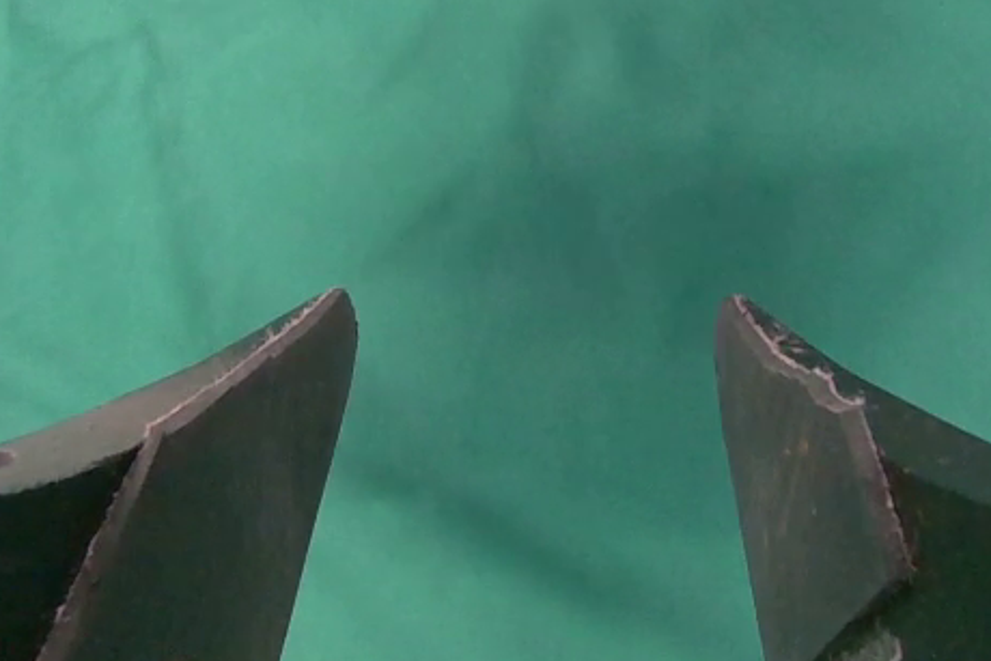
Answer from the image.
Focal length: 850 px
The green cloth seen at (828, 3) is located 95 mm from the end effector's fingertips.
